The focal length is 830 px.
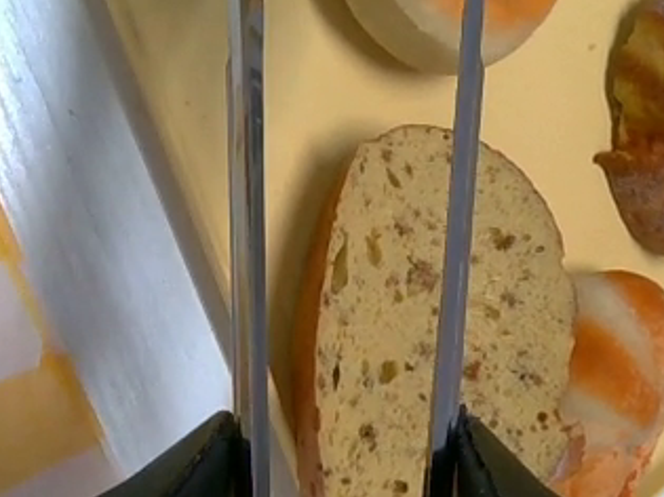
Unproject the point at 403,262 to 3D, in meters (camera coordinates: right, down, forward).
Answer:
(0.020, 0.004, 0.230)

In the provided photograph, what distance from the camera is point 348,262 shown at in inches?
8.83

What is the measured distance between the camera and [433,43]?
23.7 centimetres

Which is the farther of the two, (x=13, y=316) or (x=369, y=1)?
(x=369, y=1)

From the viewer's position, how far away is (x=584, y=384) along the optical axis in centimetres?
24.9

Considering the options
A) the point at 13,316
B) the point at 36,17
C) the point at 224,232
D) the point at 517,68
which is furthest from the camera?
the point at 517,68

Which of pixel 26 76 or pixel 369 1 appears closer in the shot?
pixel 26 76

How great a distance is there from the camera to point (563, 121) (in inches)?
12.20

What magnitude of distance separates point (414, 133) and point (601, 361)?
93 mm

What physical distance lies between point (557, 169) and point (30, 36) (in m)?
0.19

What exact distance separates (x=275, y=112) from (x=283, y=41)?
20 millimetres

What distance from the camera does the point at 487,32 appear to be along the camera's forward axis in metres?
0.24

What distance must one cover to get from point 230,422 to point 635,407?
6.66 inches

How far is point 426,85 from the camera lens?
0.896ft

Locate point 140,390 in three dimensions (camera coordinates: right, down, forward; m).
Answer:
(-0.051, 0.039, 0.222)

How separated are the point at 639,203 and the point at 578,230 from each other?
0.093 feet

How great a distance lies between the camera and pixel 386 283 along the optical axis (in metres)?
0.23

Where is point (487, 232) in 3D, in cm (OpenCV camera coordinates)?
(4.6, -0.4, 24.1)

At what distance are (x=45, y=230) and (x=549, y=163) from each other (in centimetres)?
18.1

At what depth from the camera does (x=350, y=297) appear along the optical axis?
0.22m

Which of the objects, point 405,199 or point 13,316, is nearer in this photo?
point 13,316

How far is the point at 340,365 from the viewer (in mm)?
218

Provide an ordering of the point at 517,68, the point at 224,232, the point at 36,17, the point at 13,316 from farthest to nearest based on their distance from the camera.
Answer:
the point at 517,68 → the point at 224,232 → the point at 36,17 → the point at 13,316
